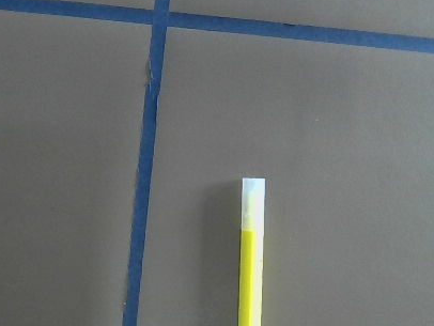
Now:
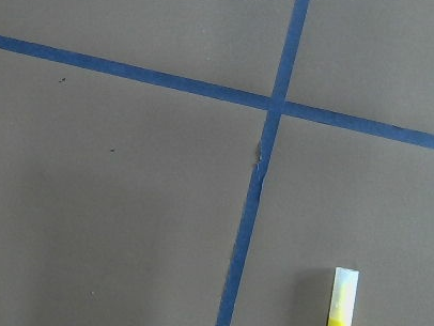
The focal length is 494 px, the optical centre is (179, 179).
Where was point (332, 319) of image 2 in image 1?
[244, 230]
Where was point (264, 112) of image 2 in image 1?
[149, 27]
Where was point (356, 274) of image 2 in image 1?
[263, 181]
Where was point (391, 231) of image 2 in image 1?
[294, 133]
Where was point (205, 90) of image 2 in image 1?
[83, 11]
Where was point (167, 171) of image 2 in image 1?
[55, 103]
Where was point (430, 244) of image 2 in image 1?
[334, 141]
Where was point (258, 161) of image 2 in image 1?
[149, 80]
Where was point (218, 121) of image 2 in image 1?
[102, 43]
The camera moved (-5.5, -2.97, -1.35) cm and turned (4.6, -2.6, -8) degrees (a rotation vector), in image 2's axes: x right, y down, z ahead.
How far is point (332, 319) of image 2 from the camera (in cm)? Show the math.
In image 1: (244, 230)
Lens distortion: small
Corrected for the turn = (244, 230) rotated by (-4.6, 2.6, 8) degrees = (257, 281)
Parallax in x = 257 − 332 = -75 px
Pixels from centre = 257 − 179 = 78 px
Depth = (focal length × move right − pixels from centre × move ahead) / parallax = (494 × (-5.5) − 78 × (-1.35)) / (-75) = (-2717 − (-105.3)) / (-75) = -2611.7 / (-75) = 34.8 cm
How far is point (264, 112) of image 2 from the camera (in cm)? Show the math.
In image 1: (149, 27)
Lens distortion: small
Corrected for the turn = (149, 27) rotated by (-4.6, 2.6, 8) degrees = (190, 68)
Parallax in x = 190 − 264 = -74 px
Pixels from centre = 190 − 179 = 11 px
Depth = (focal length × move right − pixels from centre × move ahead) / parallax = (494 × (-5.5) − 11 × (-1.35)) / (-74) = (-2717 − (-14.85)) / (-74) = -2702.15 / (-74) = 36.5 cm
